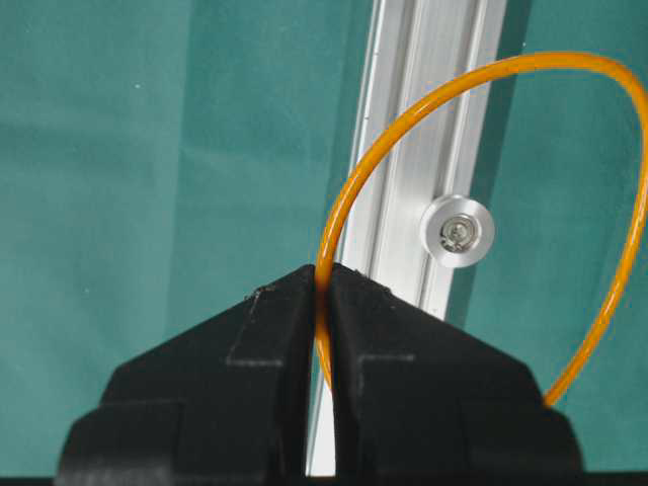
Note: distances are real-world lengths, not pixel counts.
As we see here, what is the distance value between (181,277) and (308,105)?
11.9 cm

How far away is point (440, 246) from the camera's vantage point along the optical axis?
30.3 centimetres

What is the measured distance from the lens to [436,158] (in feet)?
1.09

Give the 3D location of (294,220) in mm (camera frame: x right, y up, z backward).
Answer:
(-14, 18, -366)

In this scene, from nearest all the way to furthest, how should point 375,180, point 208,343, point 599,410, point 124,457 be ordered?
point 124,457
point 208,343
point 375,180
point 599,410

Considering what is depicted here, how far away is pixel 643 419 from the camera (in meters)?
0.42

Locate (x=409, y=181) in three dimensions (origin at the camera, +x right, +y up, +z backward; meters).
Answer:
(0.046, 0.036, -0.334)

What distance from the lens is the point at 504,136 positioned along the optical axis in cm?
36.1

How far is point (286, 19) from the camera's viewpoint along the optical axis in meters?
0.33

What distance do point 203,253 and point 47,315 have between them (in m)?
0.10

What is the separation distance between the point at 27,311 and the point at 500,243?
0.891 ft

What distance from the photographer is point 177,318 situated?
37.8 centimetres

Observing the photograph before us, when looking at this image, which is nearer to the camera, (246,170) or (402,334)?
(402,334)

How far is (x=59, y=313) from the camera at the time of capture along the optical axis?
1.218 feet

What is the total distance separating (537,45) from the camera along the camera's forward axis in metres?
0.35

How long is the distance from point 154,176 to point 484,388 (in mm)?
299

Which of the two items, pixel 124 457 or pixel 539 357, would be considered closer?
pixel 124 457
